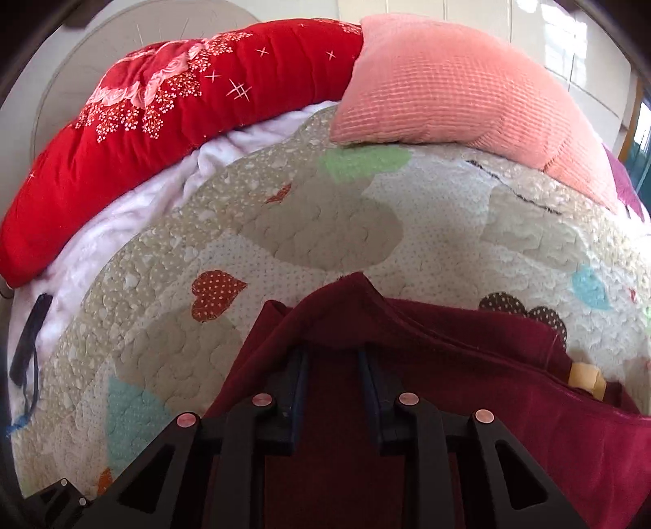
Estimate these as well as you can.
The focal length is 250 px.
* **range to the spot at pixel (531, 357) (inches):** 4.0
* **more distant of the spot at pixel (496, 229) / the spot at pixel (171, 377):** spot at pixel (496, 229)
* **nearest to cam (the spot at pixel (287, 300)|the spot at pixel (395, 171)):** spot at pixel (287, 300)
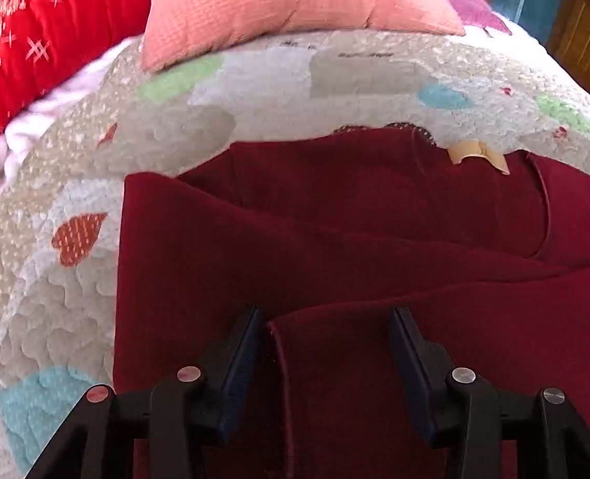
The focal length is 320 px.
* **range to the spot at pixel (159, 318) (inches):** 4.4
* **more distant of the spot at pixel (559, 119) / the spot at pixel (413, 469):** spot at pixel (559, 119)
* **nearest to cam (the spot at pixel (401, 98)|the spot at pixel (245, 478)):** spot at pixel (245, 478)
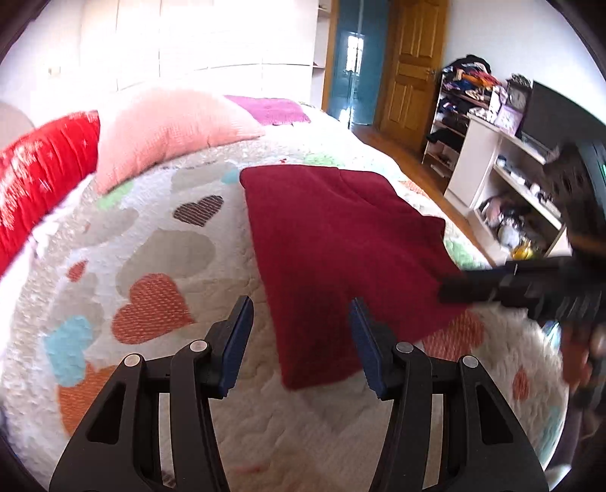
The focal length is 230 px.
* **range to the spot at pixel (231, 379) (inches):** 2.9
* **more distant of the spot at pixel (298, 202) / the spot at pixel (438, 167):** spot at pixel (438, 167)
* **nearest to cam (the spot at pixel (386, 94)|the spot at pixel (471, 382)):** spot at pixel (471, 382)
